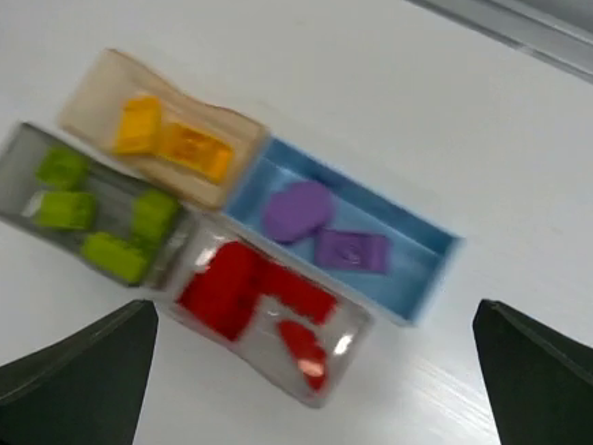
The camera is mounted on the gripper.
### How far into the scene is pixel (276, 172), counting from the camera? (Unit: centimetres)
47.0 cm

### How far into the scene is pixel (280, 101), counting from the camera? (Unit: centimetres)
50.0 cm

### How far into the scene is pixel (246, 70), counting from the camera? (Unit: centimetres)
51.1 cm

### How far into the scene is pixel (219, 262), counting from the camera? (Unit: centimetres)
41.3 cm

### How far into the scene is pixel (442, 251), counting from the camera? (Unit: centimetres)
43.2 cm

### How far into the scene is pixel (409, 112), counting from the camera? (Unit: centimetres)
48.3 cm

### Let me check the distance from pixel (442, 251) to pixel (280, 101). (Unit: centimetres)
20.1 cm

